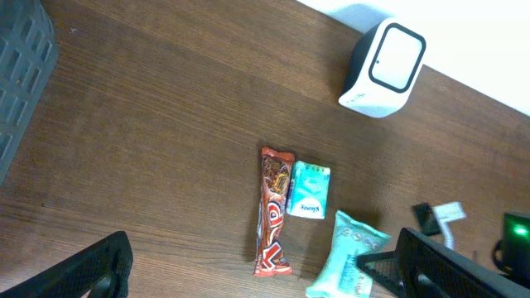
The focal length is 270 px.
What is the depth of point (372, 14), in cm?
42.9
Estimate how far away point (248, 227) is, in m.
0.379
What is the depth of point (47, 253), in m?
0.307
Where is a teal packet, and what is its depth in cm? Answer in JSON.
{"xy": [310, 180], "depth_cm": 37.8}
